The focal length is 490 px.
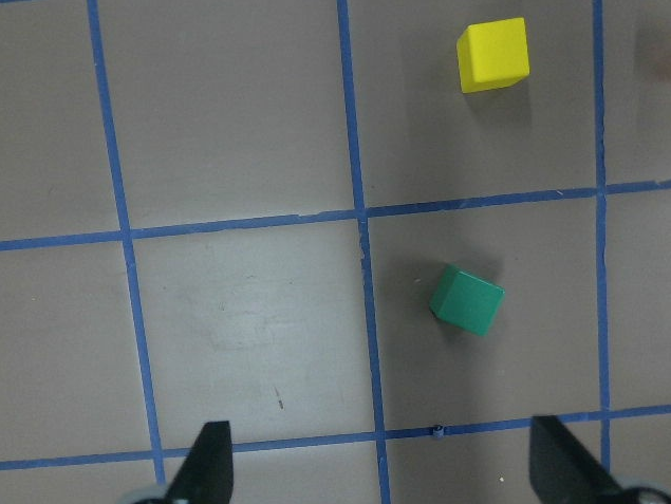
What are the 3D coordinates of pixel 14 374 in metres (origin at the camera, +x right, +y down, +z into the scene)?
(-0.338, 0.129, 0.515)

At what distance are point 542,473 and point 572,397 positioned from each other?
43.6 centimetres

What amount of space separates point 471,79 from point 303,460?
1.374 ft

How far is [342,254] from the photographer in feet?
1.632

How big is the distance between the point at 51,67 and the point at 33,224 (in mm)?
156

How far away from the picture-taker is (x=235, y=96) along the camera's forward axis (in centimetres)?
47.8

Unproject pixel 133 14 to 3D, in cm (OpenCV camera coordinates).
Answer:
(-19.3, -22.7, 46.9)

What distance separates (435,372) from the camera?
51.3 centimetres

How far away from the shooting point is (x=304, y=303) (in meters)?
0.504

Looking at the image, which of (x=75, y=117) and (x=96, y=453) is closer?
(x=75, y=117)

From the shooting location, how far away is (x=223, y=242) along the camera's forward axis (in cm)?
49.6

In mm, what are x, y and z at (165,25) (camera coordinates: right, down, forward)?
(-163, -217, 470)

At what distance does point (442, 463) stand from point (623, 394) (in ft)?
0.674

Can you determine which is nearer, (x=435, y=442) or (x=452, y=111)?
(x=452, y=111)

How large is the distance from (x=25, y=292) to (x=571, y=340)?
0.565 metres

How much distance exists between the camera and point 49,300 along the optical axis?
50.5 centimetres

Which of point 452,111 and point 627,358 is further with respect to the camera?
point 627,358

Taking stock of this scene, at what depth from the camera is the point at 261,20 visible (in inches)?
18.47

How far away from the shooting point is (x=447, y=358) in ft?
1.676

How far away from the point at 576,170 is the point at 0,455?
2.208 ft

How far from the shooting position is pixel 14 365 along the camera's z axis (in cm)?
51.4
